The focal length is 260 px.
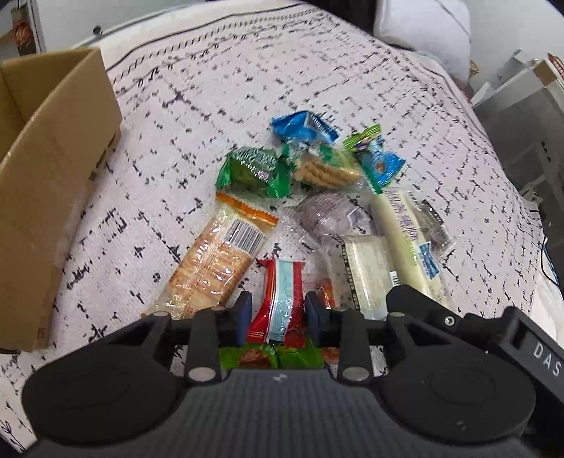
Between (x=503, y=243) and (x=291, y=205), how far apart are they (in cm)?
29.3

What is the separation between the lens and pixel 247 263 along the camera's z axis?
0.532ft

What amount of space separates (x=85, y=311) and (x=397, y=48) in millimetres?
592

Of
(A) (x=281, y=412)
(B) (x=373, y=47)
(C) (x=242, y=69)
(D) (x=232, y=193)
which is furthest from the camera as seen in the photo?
(B) (x=373, y=47)

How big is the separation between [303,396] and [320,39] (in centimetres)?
43.6

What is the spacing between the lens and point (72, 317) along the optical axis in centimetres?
13.4

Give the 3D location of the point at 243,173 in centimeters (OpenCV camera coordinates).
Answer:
(-2.5, -4.3, 17.6)

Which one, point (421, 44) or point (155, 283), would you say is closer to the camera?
point (155, 283)

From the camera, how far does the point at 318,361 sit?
136 mm

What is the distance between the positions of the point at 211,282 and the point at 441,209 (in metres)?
0.240

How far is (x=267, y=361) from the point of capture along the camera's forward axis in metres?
0.134

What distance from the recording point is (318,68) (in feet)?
0.936

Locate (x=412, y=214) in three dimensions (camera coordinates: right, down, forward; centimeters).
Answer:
(10.9, -1.8, 19.6)

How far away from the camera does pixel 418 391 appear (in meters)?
0.048

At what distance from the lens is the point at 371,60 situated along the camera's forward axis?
33.1 centimetres

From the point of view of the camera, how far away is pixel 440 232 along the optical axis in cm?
21.1

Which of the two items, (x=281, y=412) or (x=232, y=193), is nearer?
(x=281, y=412)

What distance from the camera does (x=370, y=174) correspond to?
0.715 ft

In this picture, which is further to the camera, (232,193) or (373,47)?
(373,47)

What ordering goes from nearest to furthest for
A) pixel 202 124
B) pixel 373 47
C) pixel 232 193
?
pixel 232 193, pixel 202 124, pixel 373 47

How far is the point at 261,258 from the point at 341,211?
0.067 meters

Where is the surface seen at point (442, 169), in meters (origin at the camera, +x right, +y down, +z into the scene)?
(0.204, -0.083, 0.275)

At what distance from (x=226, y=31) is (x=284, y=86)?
0.467 feet
